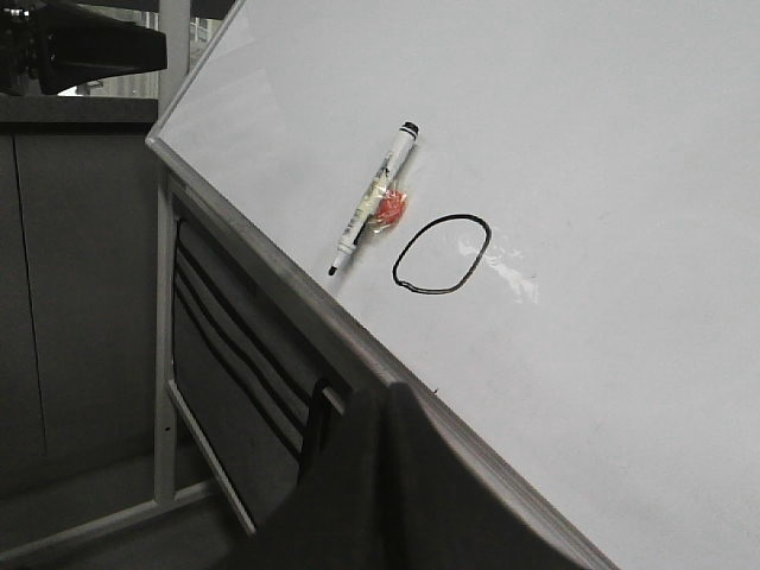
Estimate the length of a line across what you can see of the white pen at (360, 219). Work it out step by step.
Real size ≈ 13.8 cm
Edge pixels: (331, 274), (414, 123)
Size in pixels = sqrt((414 - 331)^2 + (274 - 123)^2) = 172 px
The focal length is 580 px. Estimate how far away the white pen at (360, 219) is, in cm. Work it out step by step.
Depth = focal length * real size / size in pixels = 580 * 13.8 / 172 = 46.5 cm
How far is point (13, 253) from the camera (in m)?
0.952
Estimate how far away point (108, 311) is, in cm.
110.1
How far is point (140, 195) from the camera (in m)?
1.013
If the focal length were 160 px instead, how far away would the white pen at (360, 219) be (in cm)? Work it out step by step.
Depth = focal length * real size / size in pixels = 160 * 13.8 / 172 = 12.8 cm
